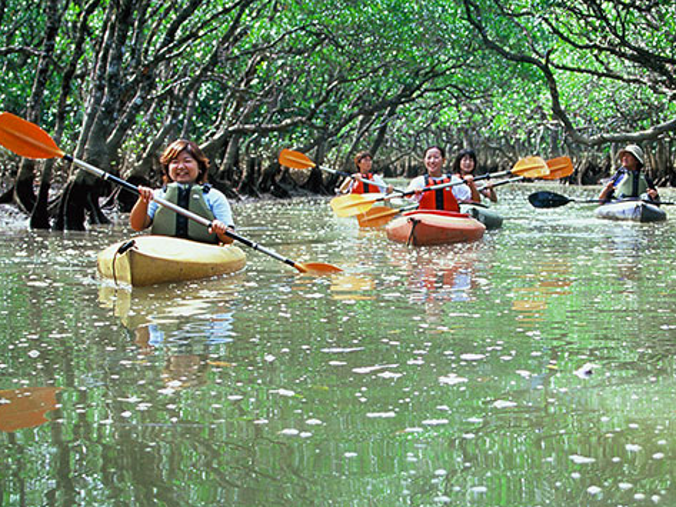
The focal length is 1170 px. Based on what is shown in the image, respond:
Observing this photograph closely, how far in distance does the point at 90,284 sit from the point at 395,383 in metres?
4.84

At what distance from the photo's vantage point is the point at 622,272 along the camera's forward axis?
1078 cm

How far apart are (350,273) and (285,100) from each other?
26.8 metres

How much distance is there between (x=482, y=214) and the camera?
58.6 ft

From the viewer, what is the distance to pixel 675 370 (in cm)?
551

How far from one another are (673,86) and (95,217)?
935 cm

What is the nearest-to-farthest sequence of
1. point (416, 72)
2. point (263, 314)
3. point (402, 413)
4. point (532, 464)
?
point (532, 464), point (402, 413), point (263, 314), point (416, 72)

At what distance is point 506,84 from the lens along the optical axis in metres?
32.7

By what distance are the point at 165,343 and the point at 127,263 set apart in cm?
281

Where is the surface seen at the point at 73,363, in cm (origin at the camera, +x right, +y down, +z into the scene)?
(-131, 54, 585)

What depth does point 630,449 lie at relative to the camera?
403 centimetres

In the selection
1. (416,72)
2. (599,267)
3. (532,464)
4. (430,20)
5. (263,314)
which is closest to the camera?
(532,464)

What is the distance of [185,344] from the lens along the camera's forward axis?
21.1 feet

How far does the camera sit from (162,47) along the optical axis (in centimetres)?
1922

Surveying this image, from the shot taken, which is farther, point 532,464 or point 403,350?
point 403,350

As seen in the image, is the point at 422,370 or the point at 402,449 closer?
the point at 402,449

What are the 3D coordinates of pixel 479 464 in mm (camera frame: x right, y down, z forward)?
(469, 701, 3858)

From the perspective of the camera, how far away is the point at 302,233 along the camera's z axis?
17.8m

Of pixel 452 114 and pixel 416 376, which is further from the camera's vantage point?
pixel 452 114

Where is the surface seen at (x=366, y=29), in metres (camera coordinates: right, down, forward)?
(0.67, -5.25, 27.34)

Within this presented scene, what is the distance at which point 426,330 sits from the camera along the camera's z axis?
6.91 m

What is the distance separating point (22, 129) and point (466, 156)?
7317mm

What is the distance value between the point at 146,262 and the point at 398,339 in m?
3.23
